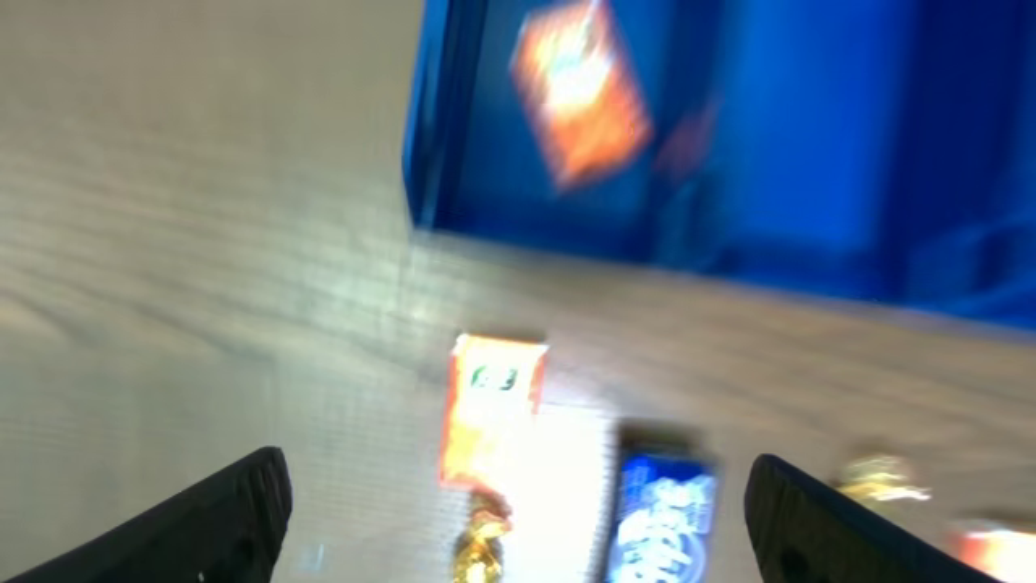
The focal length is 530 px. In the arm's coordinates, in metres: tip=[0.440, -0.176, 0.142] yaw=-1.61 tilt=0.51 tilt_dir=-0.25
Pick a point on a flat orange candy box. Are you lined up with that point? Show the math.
Flat orange candy box: pixel (491, 405)
Going straight down, the gripper lands at: (492, 379)
Offset right in the image ~ -0.001 m
Offset up in the image ~ -0.012 m
Image right, in the arm's axes = (cos(yaw), sin(yaw)) = (cos(-1.61), sin(-1.61)) = (-0.039, -0.999)
Image up, in the arm's axes = (-sin(yaw), cos(yaw)) = (0.999, -0.039)
Move = offset right * image right + offset up * image up = -0.001 * (-0.039, -0.999) + (-0.012) * (0.999, -0.039) = (-0.012, 0.001) m
Goal = tip + move = (0.440, -0.176) + (-0.012, 0.001) = (0.428, -0.175) m
Length of the move = sqrt((-0.012)**2 + 0.001**2) = 0.012 m
Lined up (within 0.02 m)? 0.012 < 0.02, so yes
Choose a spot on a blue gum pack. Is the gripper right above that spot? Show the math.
Blue gum pack: pixel (661, 510)
Going straight down, the gripper lands at: (492, 379)
Offset right in the image ~ 0.074 m
Offset up in the image ~ -0.055 m
Image right, in the arm's axes = (cos(yaw), sin(yaw)) = (cos(-1.61), sin(-1.61)) = (-0.039, -0.999)
Image up, in the arm's axes = (-sin(yaw), cos(yaw)) = (0.999, -0.039)
Move = offset right * image right + offset up * image up = 0.074 * (-0.039, -0.999) + (-0.055) * (0.999, -0.039) = (-0.058, -0.072) m
Goal = tip + move = (0.440, -0.176) + (-0.058, -0.072) = (0.382, -0.248) m
Length of the move = sqrt((-0.058)**2 + (-0.072)**2) = 0.092 m
Lined up (within 0.02 m)? 0.092 >= 0.02, so no
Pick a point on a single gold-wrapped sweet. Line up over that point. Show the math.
Single gold-wrapped sweet: pixel (479, 543)
Going straight down, the gripper lands at: (492, 379)
Offset right in the image ~ -0.005 m
Offset up in the image ~ -0.078 m
Image right, in the arm's axes = (cos(yaw), sin(yaw)) = (cos(-1.61), sin(-1.61)) = (-0.039, -0.999)
Image up, in the arm's axes = (-sin(yaw), cos(yaw)) = (0.999, -0.039)
Move = offset right * image right + offset up * image up = -0.005 * (-0.039, -0.999) + (-0.078) * (0.999, -0.039) = (-0.078, 0.008) m
Goal = tip + move = (0.440, -0.176) + (-0.078, 0.008) = (0.362, -0.168) m
Length of the move = sqrt((-0.078)**2 + 0.008**2) = 0.078 m
Lined up before the move (within 0.02 m)? 0.078 >= 0.02, so no
